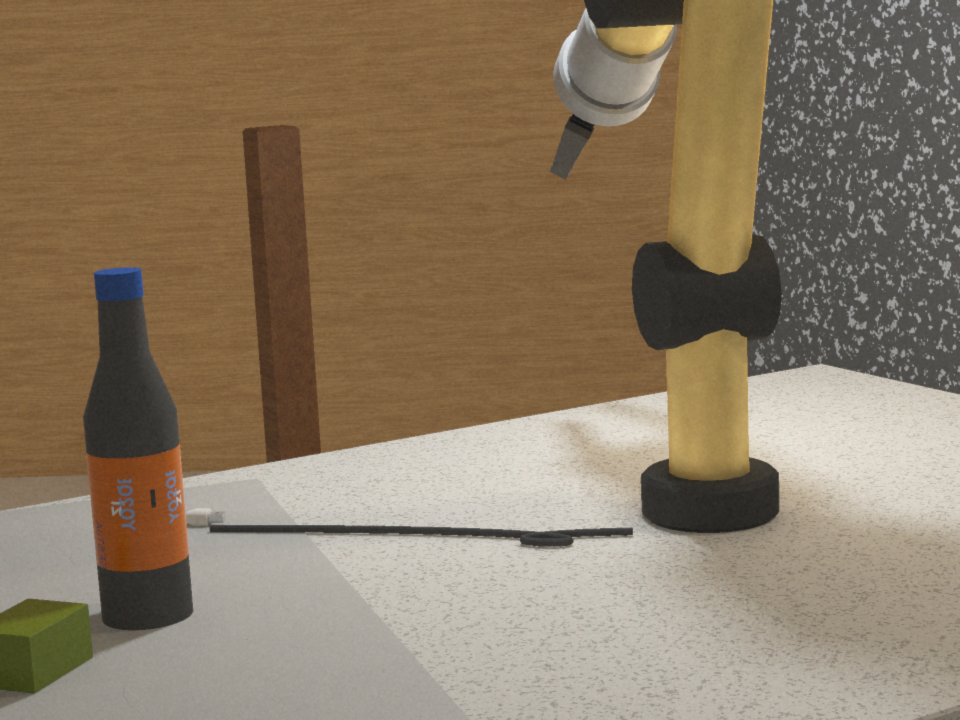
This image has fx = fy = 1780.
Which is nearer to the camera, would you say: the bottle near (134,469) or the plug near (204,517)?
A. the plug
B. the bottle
B. the bottle
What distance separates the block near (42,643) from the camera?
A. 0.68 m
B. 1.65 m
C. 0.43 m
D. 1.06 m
D. 1.06 m
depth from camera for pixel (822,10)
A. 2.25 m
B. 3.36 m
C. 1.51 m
A. 2.25 m
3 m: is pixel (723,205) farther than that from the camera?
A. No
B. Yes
A. No
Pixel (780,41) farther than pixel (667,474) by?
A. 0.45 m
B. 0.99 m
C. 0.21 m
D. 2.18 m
B. 0.99 m
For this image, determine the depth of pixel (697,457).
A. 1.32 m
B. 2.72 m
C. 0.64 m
A. 1.32 m
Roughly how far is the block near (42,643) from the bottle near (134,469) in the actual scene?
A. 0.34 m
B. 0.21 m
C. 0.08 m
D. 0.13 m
D. 0.13 m
